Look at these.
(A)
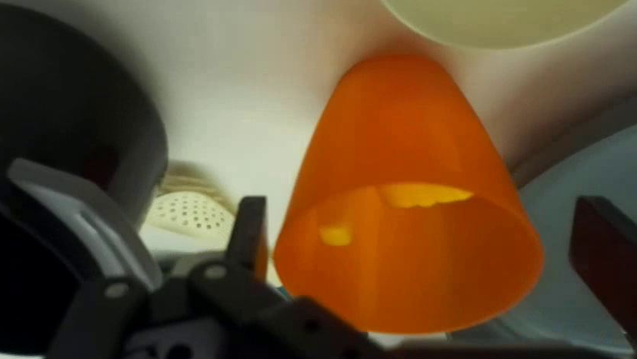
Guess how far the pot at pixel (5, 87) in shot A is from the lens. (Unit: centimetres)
16.6 cm
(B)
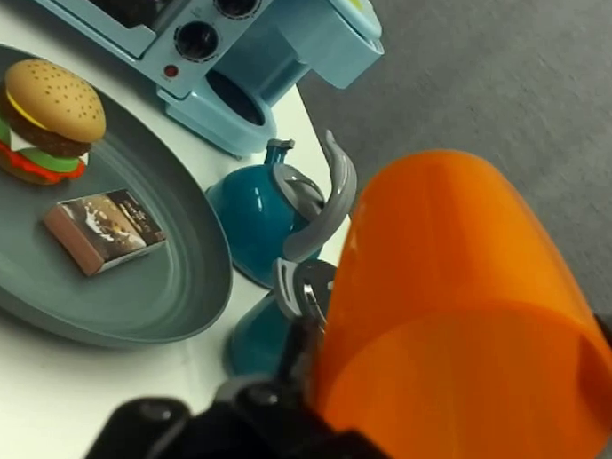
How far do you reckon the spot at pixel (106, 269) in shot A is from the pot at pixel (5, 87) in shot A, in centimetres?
6.3 cm
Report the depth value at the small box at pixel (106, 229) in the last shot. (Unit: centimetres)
42.9 cm
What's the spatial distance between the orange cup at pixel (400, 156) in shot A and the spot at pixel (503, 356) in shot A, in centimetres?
7.5 cm
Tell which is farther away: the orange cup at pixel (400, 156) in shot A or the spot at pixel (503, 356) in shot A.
the orange cup at pixel (400, 156) in shot A
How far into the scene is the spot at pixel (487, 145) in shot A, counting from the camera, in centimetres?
17.8 cm
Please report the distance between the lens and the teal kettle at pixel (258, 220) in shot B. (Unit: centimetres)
57.6 cm
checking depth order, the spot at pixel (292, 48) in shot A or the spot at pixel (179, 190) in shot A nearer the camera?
the spot at pixel (292, 48) in shot A
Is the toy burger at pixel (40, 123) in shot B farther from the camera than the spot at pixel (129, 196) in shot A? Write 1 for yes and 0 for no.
1
